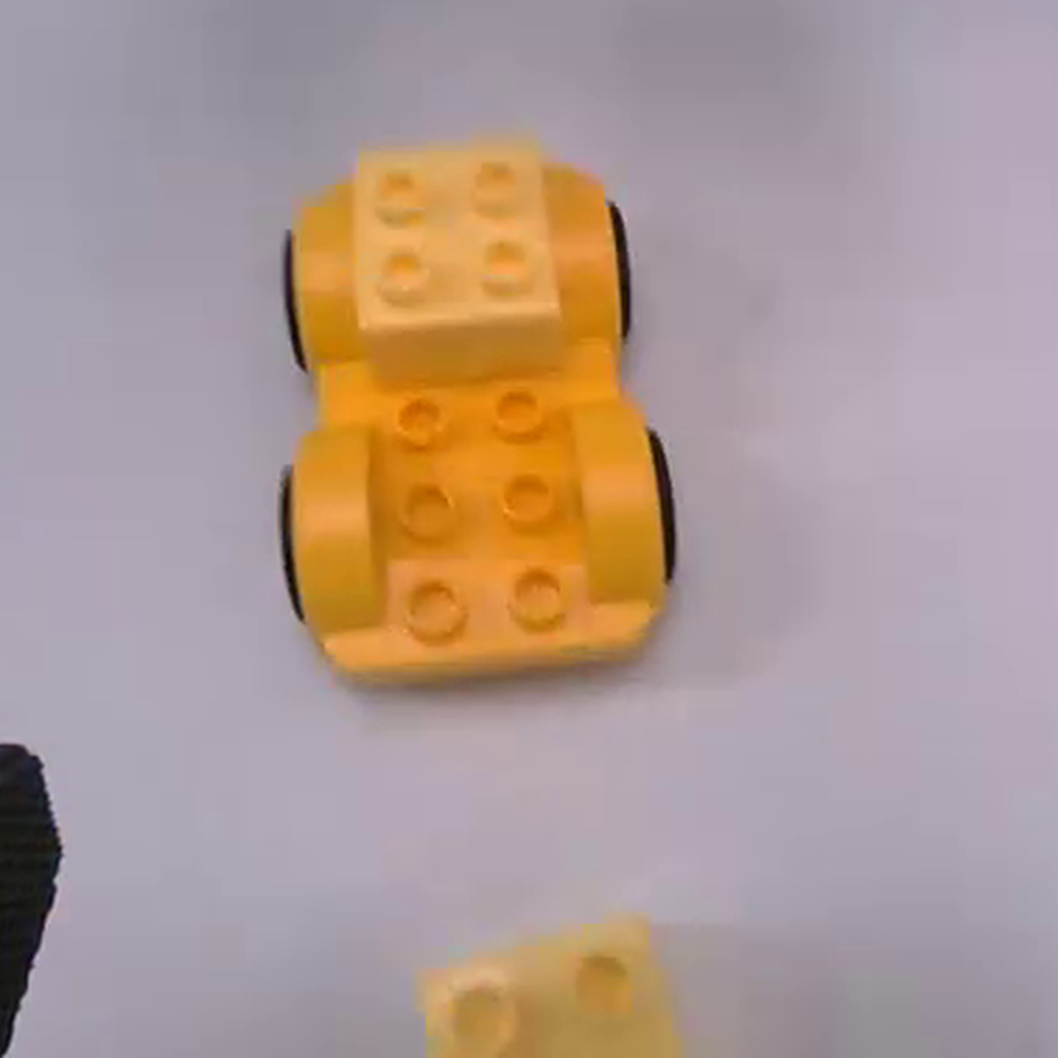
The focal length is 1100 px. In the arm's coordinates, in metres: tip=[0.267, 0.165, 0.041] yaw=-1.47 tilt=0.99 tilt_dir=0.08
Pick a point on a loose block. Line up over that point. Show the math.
Loose block: at (552, 997)
Where the gripper would land: (559, 909)
Error right in the image: about -0.001 m
Error up in the image: about -0.013 m
Image right, in the arm's axes = (cos(yaw), sin(yaw)) = (cos(-1.47), sin(-1.47)) = (0.101, -0.995)
Image up, in the arm's axes = (-sin(yaw), cos(yaw)) = (0.995, 0.101)
Move = error right * image right + error up * image up = -0.001 * (0.101, -0.995) + (-0.013) * (0.995, 0.101) = (-0.013, 0.000) m
Goal = tip + move = (0.267, 0.165) + (-0.013, 0.000) = (0.254, 0.165) m
Length of the move = sqrt((-0.013)^2 + 0.000^2) = 0.013 m
Lined up to begin with (within 0.02 m)? 0.013 < 0.02, so yes
